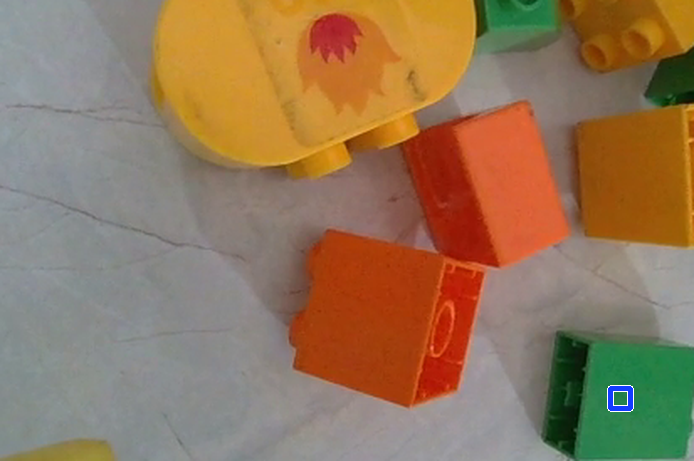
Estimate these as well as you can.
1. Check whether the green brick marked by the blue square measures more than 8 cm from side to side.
No.
